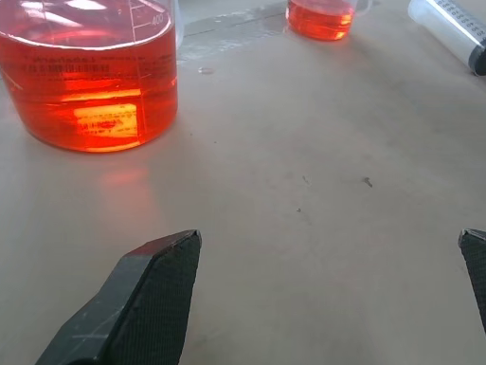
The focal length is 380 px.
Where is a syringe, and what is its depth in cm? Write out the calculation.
Location: (470, 40)
Opposite edges: (451, 51), (478, 21)
Apparent span = sqrt((478 - 451)**2 + (51 - 21)**2) = 40 px
Real span ~ 3.5 cm
Depth = focal length * real span / apparent span = 380 * 3.5 / 40 = 33.2 cm
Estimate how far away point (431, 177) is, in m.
0.21
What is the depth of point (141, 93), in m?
0.17
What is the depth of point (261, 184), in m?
0.18
